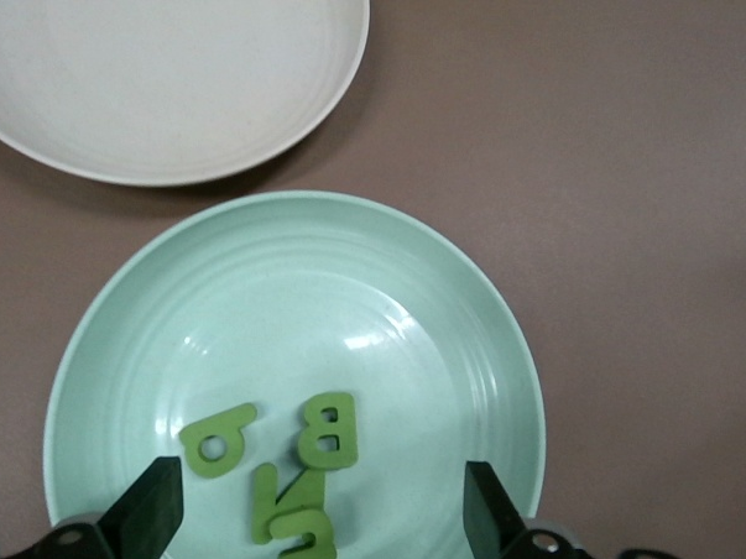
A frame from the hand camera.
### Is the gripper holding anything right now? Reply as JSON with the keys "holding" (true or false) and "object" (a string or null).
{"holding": false, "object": null}

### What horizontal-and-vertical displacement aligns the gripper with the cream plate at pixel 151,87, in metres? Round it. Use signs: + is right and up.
(-0.09, 0.16)

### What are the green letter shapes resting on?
the mint green plate

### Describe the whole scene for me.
Two round plates sit on a plain brown surface, a pale off-white one at the top left and a mint green one below it. Several green letter-shaped pieces lie on the mint green plate, some of them overlapping. The two dark fingers of a gripper reach in from the bottom edge, open and apart.

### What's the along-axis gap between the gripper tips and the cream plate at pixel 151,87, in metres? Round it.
0.08

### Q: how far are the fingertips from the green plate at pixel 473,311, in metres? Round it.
0.10

